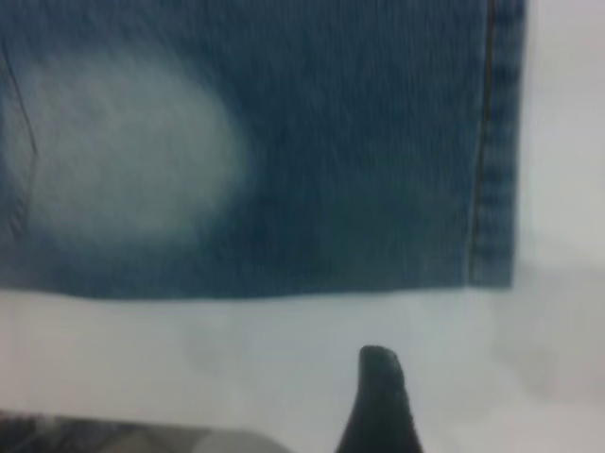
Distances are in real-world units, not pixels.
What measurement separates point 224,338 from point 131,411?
0.078 meters

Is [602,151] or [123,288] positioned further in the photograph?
[123,288]

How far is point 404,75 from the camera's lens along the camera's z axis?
23.9 cm

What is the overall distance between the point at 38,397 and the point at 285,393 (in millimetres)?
168

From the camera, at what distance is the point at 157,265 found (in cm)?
29.5

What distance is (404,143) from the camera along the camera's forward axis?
9.51 inches

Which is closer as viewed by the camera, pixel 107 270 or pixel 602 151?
pixel 602 151

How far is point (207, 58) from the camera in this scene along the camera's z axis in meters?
0.265

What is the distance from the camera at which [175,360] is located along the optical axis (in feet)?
1.003

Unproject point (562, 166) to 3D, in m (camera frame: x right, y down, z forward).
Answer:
(0.101, -0.025, 0.221)

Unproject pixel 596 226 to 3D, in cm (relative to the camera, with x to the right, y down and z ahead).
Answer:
(11.2, -0.2, 21.8)

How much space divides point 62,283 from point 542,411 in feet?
0.811

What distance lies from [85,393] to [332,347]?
0.520 ft

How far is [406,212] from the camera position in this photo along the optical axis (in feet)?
0.801

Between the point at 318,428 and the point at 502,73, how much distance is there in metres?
0.179

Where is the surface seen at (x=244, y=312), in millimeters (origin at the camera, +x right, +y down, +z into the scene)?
(-26, 41, 285)

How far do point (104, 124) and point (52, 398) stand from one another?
171 millimetres

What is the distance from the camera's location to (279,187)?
10.40 inches

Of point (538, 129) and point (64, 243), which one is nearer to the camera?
point (538, 129)

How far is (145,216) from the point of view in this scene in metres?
0.294

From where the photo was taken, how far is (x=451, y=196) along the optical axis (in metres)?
0.236
